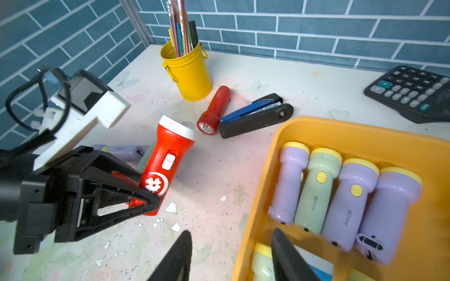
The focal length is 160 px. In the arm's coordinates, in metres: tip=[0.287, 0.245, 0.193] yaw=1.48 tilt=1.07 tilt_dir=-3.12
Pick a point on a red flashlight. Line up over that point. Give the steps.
Red flashlight: at (208, 121)
Spot straight below the gripper: (245, 248)
Gap right in the picture ≈ -0.069 m
Gap up in the picture ≈ 0.219 m
Picture right, in the arm's axes = (cos(yaw), sin(yaw)) = (cos(1.48), sin(1.48)) = (0.091, 0.996)
Picture up, in the arm's axes = (-sin(yaw), cos(yaw)) = (-0.996, 0.091)
Move = gap right × picture right + gap up × picture up = -0.069 × (0.091, 0.996) + 0.219 × (-0.996, 0.091) = (-0.224, -0.049) m
Target = tip + move = (0.287, 0.245) + (-0.224, -0.049) = (0.063, 0.196) m
Distance to move = √((-0.224)² + (-0.049)²) = 0.229 m
Lined up to begin with (within 0.02 m)? 0.229 ≥ 0.02, so no
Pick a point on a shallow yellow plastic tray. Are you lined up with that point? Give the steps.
Shallow yellow plastic tray: at (402, 152)
Spot straight below the gripper: (245, 248)
Gap right in the picture ≈ 0.230 m
Gap up in the picture ≈ 0.111 m
Picture right, in the arm's axes = (cos(yaw), sin(yaw)) = (cos(1.48), sin(1.48)) = (0.091, 0.996)
Picture up, in the arm's axes = (-sin(yaw), cos(yaw)) = (-0.996, 0.091)
Move = gap right × picture right + gap up × picture up = 0.230 × (0.091, 0.996) + 0.111 × (-0.996, 0.091) = (-0.090, 0.239) m
Target = tip + move = (0.287, 0.245) + (-0.090, 0.239) = (0.197, 0.484) m
Distance to move = √((-0.090)² + 0.239²) = 0.255 m
Lined up (within 0.02 m)? 0.255 ≥ 0.02, so no
